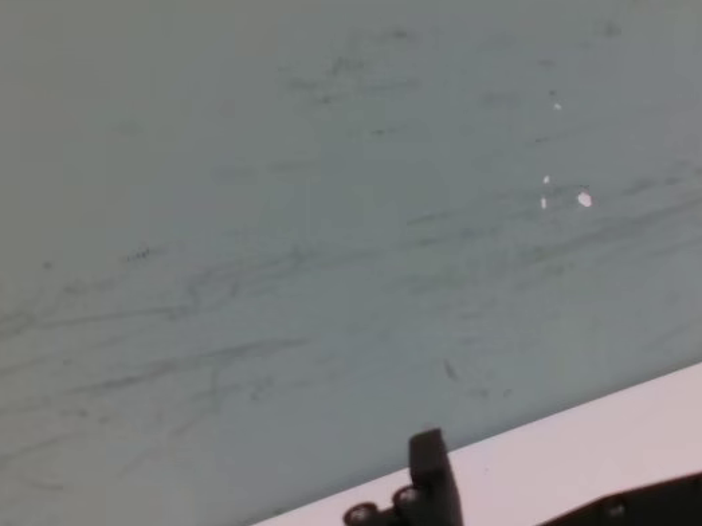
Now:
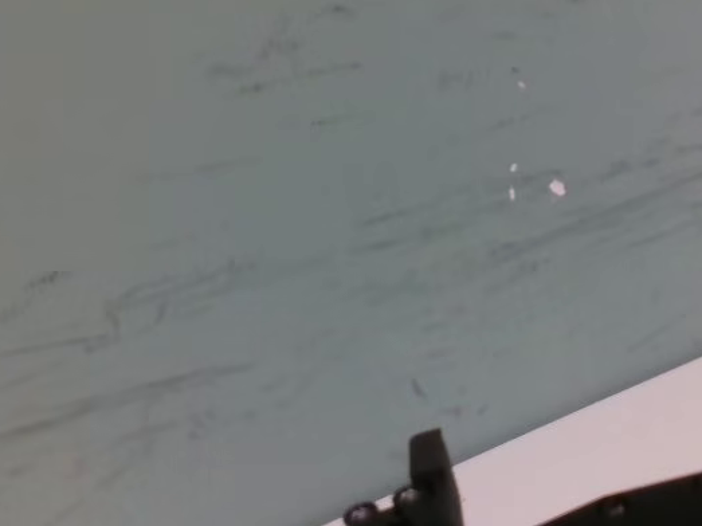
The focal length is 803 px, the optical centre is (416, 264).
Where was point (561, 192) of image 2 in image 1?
[588, 204]
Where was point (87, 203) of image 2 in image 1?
[178, 193]
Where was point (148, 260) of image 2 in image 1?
[225, 245]
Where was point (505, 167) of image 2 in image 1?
[538, 179]
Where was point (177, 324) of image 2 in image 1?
[246, 301]
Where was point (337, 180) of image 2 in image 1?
[390, 183]
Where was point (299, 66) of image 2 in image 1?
[363, 83]
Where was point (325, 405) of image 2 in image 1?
[368, 381]
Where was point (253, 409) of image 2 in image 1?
[305, 380]
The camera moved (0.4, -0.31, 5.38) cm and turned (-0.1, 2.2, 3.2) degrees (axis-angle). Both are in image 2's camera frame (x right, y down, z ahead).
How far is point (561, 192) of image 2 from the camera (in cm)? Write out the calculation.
Match in image 1: (588, 204)
Lens distortion: small
Corrected for the turn = (588, 204) rotated by (0.1, -2.2, -3.2) degrees = (552, 194)
Disparity in x = 552 − 561 = -9 px, too small to triangulate
Estimated depth ≈ 43.2 cm
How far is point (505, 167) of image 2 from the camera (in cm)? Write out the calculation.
Match in image 1: (538, 179)
Lens distortion: small
Corrected for the turn = (538, 179) rotated by (0.1, -2.2, -3.2) degrees = (502, 172)
Disparity in y = 172 − 167 = 5 px, too small to triangulate
Estimated depth ≈ 41.9 cm
